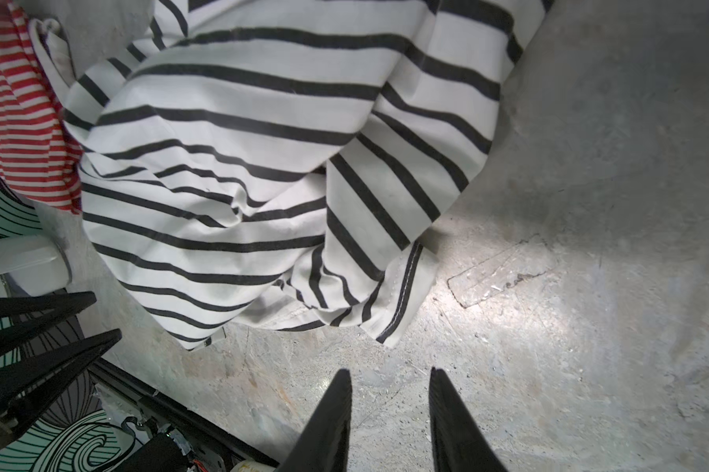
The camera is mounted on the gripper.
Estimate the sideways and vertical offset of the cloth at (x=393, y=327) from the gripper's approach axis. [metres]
Go 0.005 metres right and 0.026 metres down.
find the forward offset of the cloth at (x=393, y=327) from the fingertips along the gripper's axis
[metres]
0.052 metres along the approach axis.
